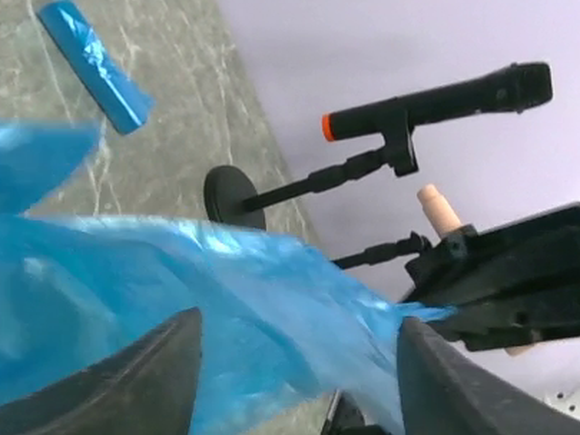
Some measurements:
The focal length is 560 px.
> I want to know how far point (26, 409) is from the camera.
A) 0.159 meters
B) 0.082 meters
B
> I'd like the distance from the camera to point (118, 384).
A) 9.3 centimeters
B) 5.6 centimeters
A
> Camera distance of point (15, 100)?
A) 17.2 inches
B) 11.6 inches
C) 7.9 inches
A
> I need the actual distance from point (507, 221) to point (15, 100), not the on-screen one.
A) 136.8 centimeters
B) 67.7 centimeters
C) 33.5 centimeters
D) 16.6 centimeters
B
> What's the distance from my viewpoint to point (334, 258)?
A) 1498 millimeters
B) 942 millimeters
B
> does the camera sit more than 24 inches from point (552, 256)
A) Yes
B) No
B
